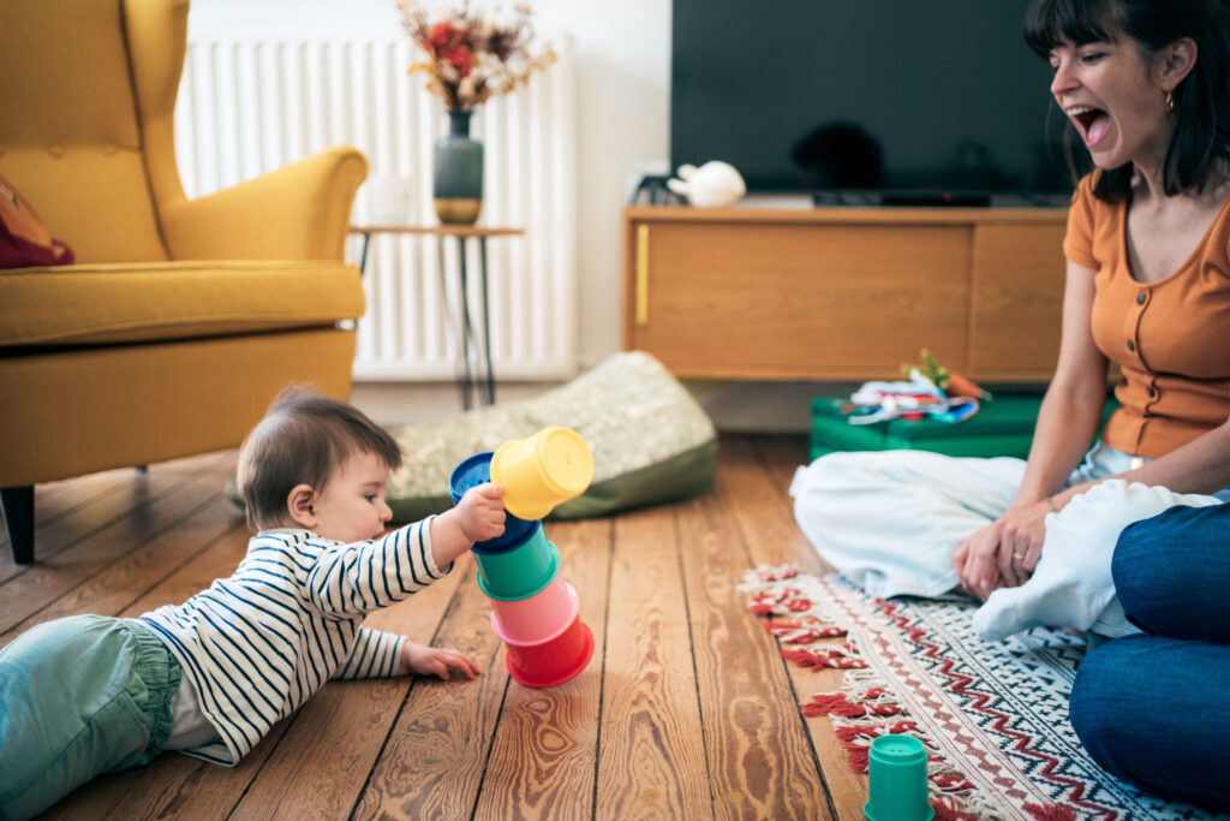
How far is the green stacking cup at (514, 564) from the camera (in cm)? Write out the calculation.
Edge pixels: (477, 583), (556, 547)
Actual span ≈ 8.9 cm
Span in the image = √((556 − 477)² + (583 − 547)²) = 87 px
Focal length ≈ 1000 px
Depth = focal length × actual span ÷ span in the image = 1000 × 8.9 ÷ 87 = 102.3 cm
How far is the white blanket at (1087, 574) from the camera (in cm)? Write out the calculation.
Edge pixels: (974, 632), (1222, 502)
Actual span ≈ 28.5 cm
Span in the image = √((1222 − 974)² + (632 − 502)²) = 280 px
Depth = focal length × actual span ÷ span in the image = 1000 × 28.5 ÷ 280 = 101.8 cm
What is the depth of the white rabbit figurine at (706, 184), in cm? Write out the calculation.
Edge pixels: (669, 189), (744, 179)
Actual span ≈ 18.1 cm
Span in the image = √((744 − 669)² + (189 − 179)²) = 76 px
Depth = focal length × actual span ÷ span in the image = 1000 × 18.1 ÷ 76 = 238.2 cm
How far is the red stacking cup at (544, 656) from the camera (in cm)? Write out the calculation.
Edge pixels: (507, 669), (594, 638)
Actual span ≈ 10.2 cm
Span in the image = √((594 − 507)² + (669 − 638)²) = 92 px
Depth = focal length × actual span ÷ span in the image = 1000 × 10.2 ÷ 92 = 110.9 cm
